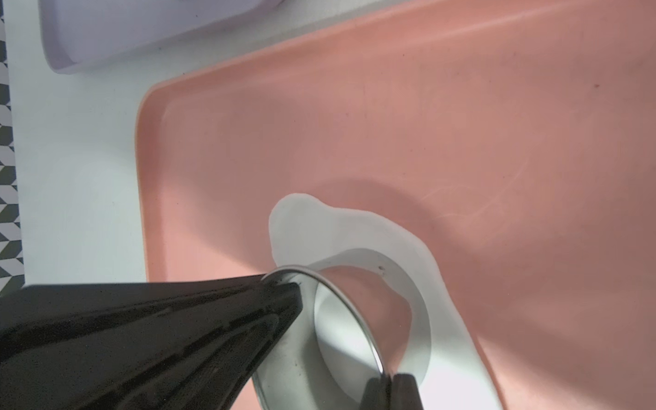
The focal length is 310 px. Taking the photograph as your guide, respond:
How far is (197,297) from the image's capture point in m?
0.119

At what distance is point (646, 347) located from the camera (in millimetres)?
85

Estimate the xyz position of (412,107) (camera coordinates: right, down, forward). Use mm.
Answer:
(35, -37, 122)

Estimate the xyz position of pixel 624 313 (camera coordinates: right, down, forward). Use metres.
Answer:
(0.095, 0.032, 0.088)

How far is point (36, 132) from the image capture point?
0.387m

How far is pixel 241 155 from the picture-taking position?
0.184 metres

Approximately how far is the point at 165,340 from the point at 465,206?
10.9 centimetres

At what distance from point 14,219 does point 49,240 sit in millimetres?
129

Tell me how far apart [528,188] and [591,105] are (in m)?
0.030

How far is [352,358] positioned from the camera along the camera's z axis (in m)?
0.133

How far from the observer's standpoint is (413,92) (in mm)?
121

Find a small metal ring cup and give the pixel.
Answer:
(322,352)

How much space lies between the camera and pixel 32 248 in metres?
0.436

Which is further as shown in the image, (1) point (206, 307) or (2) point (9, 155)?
(2) point (9, 155)

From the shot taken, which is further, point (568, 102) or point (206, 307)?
point (206, 307)

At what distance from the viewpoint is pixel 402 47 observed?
123 millimetres

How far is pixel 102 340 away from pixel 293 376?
73mm

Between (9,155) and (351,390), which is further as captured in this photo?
(9,155)
